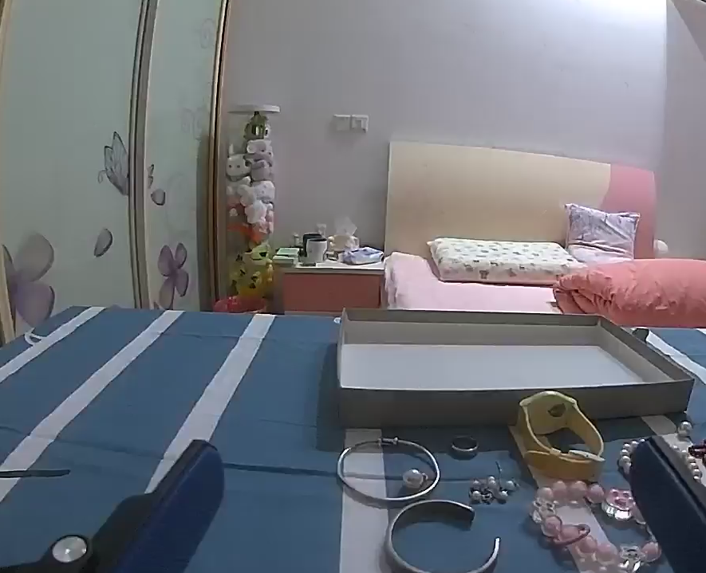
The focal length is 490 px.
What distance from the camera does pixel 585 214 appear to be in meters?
2.276

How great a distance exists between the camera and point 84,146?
1235 mm

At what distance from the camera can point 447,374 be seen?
47.5cm

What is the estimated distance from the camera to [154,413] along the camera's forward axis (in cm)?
38.5

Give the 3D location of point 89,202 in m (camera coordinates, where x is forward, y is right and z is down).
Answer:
(1.311, -0.800, -0.256)

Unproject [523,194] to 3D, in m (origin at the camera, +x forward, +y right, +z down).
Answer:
(2.366, 0.859, -0.477)

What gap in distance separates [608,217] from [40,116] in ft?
8.087

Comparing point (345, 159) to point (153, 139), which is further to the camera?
point (345, 159)

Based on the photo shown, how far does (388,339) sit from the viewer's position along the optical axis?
21.99 inches

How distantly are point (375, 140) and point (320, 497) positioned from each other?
89.76 inches

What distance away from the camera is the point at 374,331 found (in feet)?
1.839

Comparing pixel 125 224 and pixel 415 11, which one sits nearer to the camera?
pixel 125 224

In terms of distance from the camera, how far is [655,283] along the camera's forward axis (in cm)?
129.6

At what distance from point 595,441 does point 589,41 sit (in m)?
2.637

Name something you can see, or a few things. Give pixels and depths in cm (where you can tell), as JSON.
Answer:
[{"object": "nightstand", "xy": [328, 275], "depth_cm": 220.7}, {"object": "bed", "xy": [479, 296], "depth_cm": 181.4}, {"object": "shallow grey tray", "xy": [513, 406], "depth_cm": 36.9}, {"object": "pink bead bracelet", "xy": [591, 527]}, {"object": "small ring", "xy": [467, 445]}, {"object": "silver cuff", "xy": [442, 567], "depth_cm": 23.0}]

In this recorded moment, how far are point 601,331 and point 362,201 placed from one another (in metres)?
1.994

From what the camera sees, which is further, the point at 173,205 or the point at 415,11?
the point at 415,11

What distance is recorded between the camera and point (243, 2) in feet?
7.311
